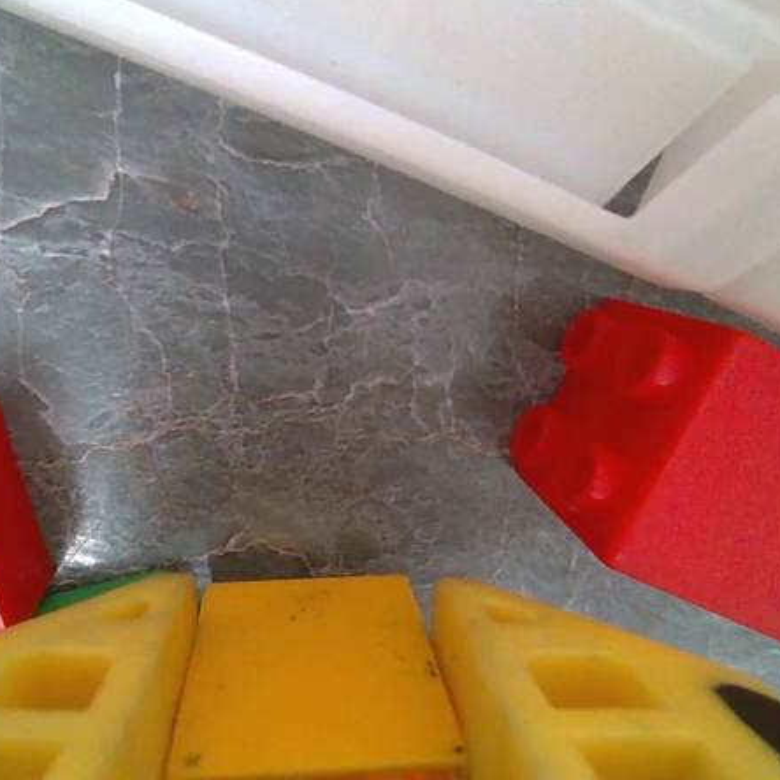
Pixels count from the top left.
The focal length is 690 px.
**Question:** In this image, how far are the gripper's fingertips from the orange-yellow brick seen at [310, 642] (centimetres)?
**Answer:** around 0.6 centimetres

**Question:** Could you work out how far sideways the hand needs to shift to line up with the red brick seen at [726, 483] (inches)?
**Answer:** right: 1.8 inches

